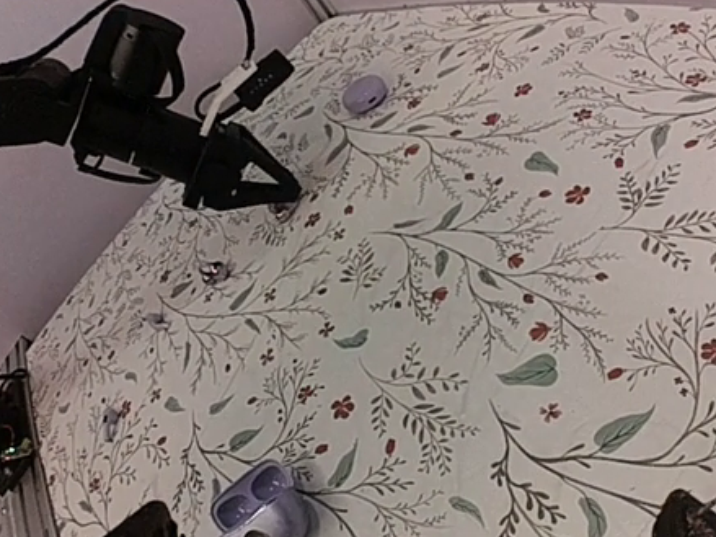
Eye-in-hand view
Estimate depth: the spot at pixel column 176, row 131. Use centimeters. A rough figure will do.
44 cm.
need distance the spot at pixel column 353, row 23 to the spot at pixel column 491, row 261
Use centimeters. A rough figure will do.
55 cm.
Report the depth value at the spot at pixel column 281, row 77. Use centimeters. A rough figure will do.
45 cm.
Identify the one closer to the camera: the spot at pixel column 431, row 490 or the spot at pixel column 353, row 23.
The spot at pixel column 431, row 490.
